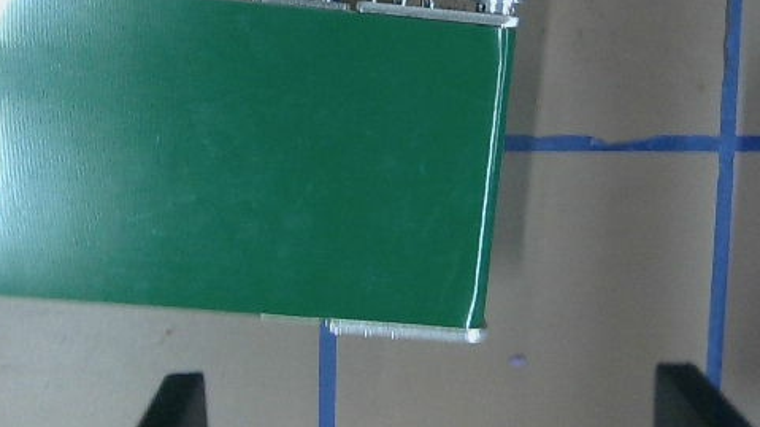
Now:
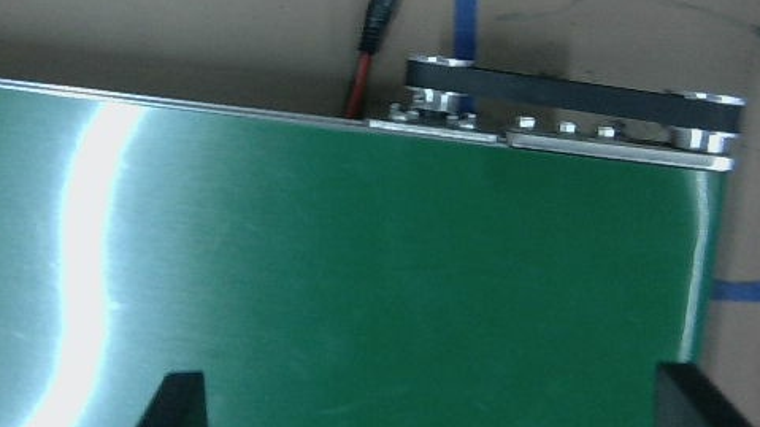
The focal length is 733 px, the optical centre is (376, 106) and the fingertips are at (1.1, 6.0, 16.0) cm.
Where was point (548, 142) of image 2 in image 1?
[385, 7]
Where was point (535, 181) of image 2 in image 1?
[377, 38]
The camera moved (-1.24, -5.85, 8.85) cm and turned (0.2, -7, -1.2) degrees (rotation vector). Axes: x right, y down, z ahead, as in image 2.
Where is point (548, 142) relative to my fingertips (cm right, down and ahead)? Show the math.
In image 1: (385, 7)
Lens distortion: small
With the camera's turn undone = (385, 7) rotated by (-0.2, 7, 1.2) degrees = (477, 10)
Parallax in y = 10 − 142 = -132 px
Pixels from centre = 10 − 106 = -96 px
Depth = (focal length × move down − pixels from centre × move ahead) ÷ parallax = (733 × (-5.85) − (-96) × 8.85) ÷ (-132) = (-4288.05 − (-849.6)) ÷ (-132) = -3438.45 ÷ (-132) = 26.0 cm
Right of the camera = (x − centre x) × depth ÷ focal length = (548 − 376) × 26.0 ÷ 733 = 6.1 cm
Down from the camera = (y − centre y) × depth ÷ focal length = (142 − 106) × 26.0 ÷ 733 = 1.3 cm
From the fingertips = (right, down, depth) − fingertips = (6.1, 1.3, 26.0) − (1.1, 6.0, 16.0) = (5.0, -4.7, 10.0) cm
Would closing now pinch that exact spot? no
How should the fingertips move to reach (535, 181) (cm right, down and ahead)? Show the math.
In image 1: (377, 38)
Lens distortion: small
With the camera's turn undone = (377, 38) rotated by (-0.2, 7, 1.2) degrees = (468, 41)
Parallax in y = 41 − 181 = -140 px
Pixels from centre = 41 − 106 = -65 px
Depth = (focal length × move down − pixels from centre × move ahead) ÷ parallax = (733 × (-5.85) − (-65) × 8.85) ÷ (-140) = (-4288.05 − (-575.25)) ÷ (-140) = -3712.8 ÷ (-140) = 26.5 cm
Right of the camera = (x − centre x) × depth ÷ focal length = (535 − 376) × 26.5 ÷ 733 = 5.7 cm
Down from the camera = (y − centre y) × depth ÷ focal length = (181 − 106) × 26.5 ÷ 733 = 2.7 cm
From the fingertips = (right, down, depth) − fingertips = (5.7, 2.7, 26.5) − (1.1, 6.0, 16.0) = (4.6, -3.3, 10.5) cm
Would closing now pinch that exact spot? no
